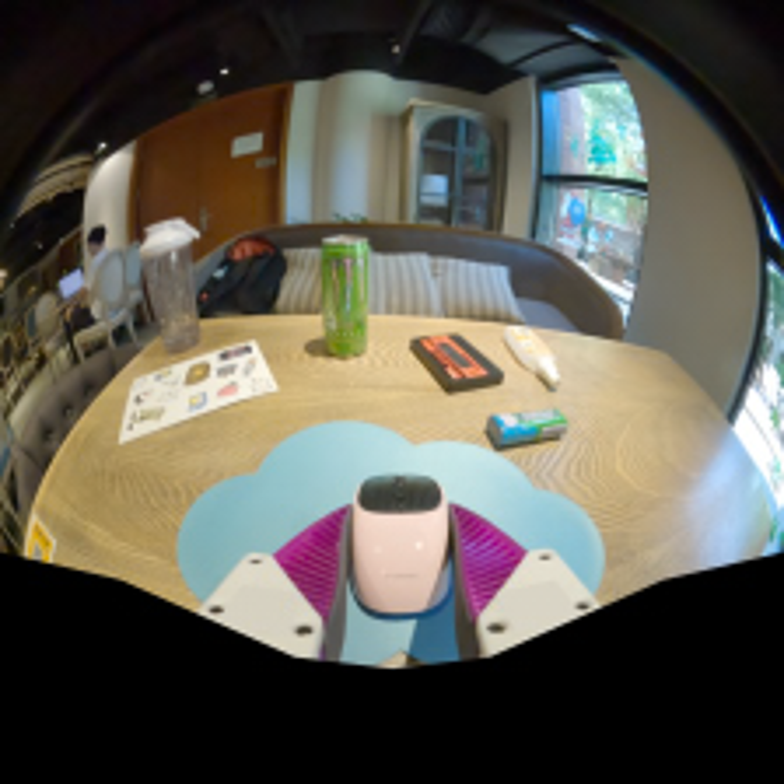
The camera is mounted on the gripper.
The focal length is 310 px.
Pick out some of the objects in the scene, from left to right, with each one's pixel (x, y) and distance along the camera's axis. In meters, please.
clear plastic cup: [166, 253], 0.311 m
white sticker sheet: [236, 372], 0.359 m
black backpack: [250, 274], 1.117 m
striped cushion: [302, 281], 1.176 m
blue cloud-shaped mat: [313, 474], 0.236 m
green drink can: [344, 257], 0.326 m
striped cushion: [400, 281], 1.117 m
black red cassette tape: [453, 362], 0.374 m
glass door cabinet: [453, 173], 2.031 m
striped cushion: [467, 288], 1.133 m
blue green battery pack: [537, 425], 0.270 m

